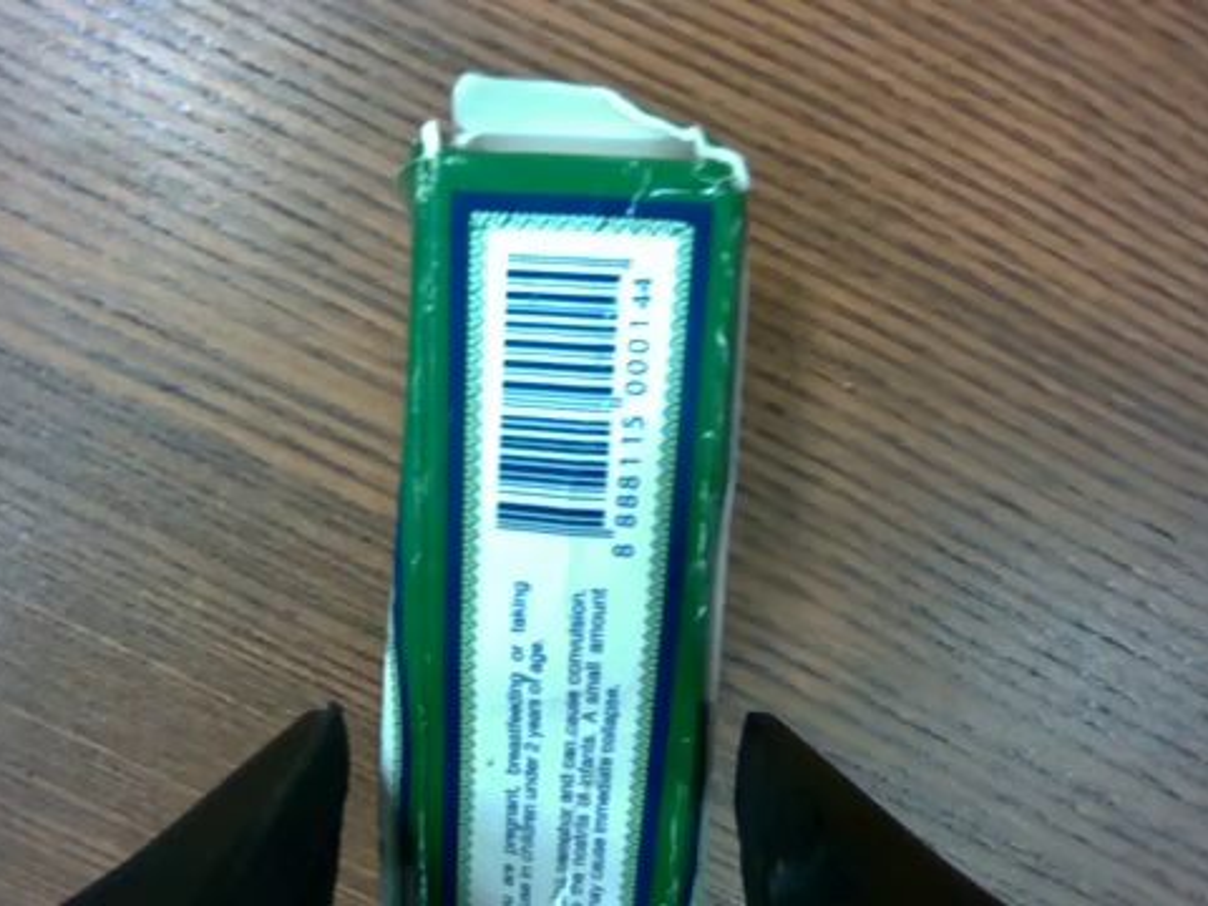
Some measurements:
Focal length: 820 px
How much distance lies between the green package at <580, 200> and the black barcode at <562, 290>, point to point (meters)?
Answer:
0.007
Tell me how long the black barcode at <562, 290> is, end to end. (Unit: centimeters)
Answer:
2.3
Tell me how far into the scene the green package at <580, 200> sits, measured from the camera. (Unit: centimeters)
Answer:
6.5
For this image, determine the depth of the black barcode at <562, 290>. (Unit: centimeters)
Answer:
6.7
